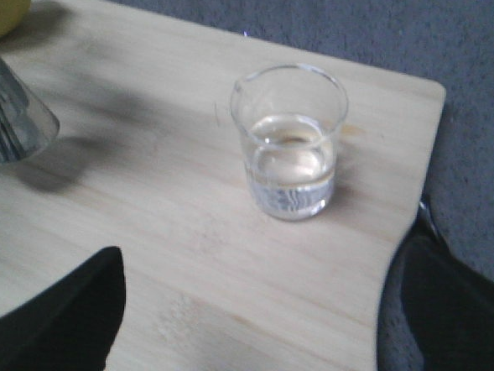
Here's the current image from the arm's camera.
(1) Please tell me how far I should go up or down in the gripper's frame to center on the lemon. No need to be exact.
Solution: Up: 7 cm
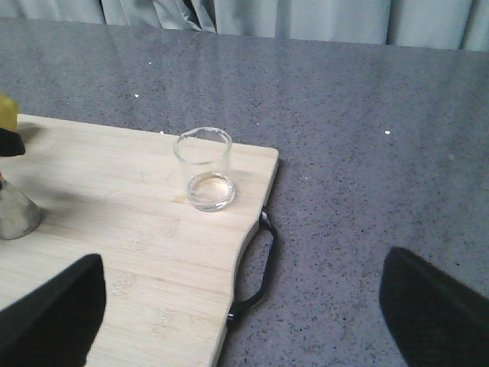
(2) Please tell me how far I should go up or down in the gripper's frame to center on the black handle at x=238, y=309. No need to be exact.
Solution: Down: 11 cm
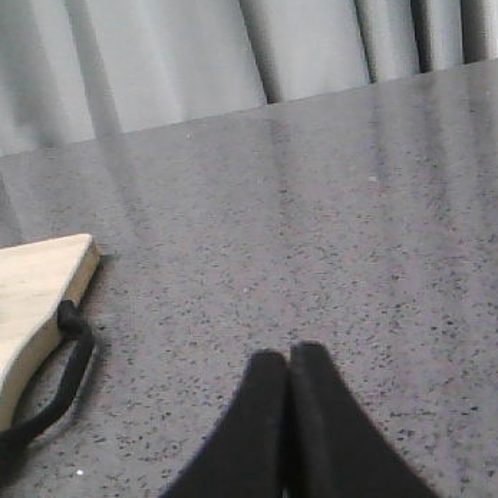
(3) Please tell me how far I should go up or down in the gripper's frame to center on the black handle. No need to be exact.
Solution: Down: 10 cm
